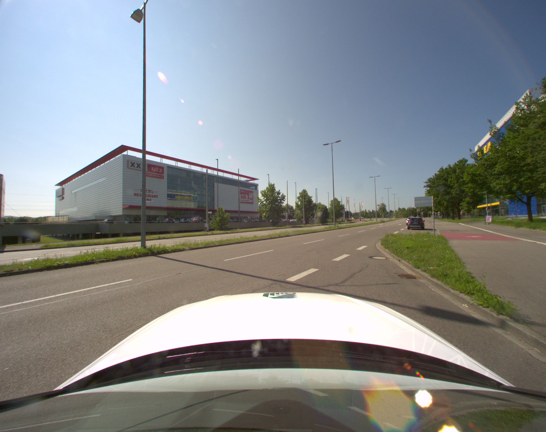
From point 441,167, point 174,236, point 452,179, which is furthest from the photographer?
point 441,167

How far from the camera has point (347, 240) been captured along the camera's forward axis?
1433cm

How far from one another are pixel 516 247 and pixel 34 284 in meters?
16.5

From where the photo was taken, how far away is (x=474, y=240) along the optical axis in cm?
1214

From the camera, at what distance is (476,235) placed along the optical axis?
50.0 ft

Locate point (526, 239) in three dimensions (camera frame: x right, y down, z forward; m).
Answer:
(14.17, 1.36, 11.58)

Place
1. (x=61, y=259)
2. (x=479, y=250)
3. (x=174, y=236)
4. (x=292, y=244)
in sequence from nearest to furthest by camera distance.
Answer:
1. (x=61, y=259)
2. (x=479, y=250)
3. (x=292, y=244)
4. (x=174, y=236)

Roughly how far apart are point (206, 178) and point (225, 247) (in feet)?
77.0

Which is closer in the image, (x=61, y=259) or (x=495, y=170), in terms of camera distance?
(x=61, y=259)

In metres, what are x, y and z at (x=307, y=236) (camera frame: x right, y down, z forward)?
(2.63, 1.85, 17.28)

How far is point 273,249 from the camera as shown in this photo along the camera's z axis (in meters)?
10.6

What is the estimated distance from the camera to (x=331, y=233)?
20447 mm

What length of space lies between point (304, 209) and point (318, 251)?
48.1 metres

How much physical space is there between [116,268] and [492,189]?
46401 mm

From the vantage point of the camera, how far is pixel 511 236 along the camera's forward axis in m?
13.3

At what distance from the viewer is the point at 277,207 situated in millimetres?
48316

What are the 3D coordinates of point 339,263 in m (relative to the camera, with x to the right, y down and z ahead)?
(2.18, 1.66, 7.06)

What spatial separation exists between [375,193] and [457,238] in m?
41.7

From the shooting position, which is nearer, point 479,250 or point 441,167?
point 479,250

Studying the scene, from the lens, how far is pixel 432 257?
6936 millimetres

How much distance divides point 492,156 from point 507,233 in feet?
48.8

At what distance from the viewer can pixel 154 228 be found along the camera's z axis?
31027mm
